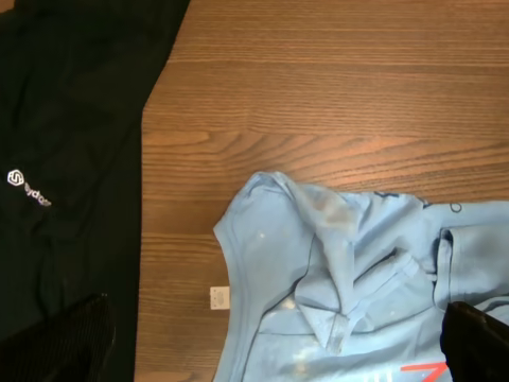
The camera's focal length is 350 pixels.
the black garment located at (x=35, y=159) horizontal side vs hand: Left
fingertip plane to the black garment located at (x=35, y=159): 29.9 centimeters
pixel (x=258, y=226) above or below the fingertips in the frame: Above
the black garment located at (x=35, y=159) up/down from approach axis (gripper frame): Down 6.8 centimeters
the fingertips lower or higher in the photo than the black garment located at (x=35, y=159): Lower
